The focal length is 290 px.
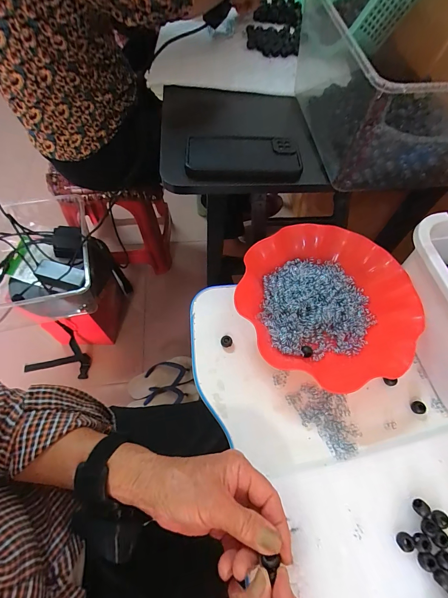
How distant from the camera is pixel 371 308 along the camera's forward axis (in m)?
0.41

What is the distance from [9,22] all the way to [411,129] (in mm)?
692

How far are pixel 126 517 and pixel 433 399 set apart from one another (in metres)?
0.38

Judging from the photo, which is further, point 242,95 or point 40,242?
point 40,242

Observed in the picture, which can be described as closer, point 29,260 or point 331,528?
point 331,528

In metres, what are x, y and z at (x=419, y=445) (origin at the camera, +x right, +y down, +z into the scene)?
(0.229, 0.171, 0.339)

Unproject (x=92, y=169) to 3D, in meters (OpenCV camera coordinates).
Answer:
(-0.327, -0.322, 0.717)

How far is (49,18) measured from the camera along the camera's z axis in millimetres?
526

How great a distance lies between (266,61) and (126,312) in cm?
92.7

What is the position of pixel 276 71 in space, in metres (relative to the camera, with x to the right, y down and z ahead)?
(0.095, -0.407, 0.518)

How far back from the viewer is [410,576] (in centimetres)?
28.0

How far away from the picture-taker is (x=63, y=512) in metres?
0.33

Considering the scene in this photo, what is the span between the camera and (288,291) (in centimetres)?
40.4

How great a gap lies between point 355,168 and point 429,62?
0.990 feet

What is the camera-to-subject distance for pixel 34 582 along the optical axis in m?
0.26

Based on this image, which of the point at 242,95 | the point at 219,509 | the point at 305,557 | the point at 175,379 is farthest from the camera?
the point at 175,379

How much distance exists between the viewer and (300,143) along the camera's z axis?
43.1 centimetres

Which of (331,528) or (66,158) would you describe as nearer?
(331,528)

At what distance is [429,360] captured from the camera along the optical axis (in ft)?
1.26

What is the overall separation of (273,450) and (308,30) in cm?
68.5

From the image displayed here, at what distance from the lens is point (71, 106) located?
2.050ft

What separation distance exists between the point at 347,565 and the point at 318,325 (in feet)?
0.83

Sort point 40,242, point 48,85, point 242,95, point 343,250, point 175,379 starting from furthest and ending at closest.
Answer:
point 175,379, point 40,242, point 48,85, point 242,95, point 343,250
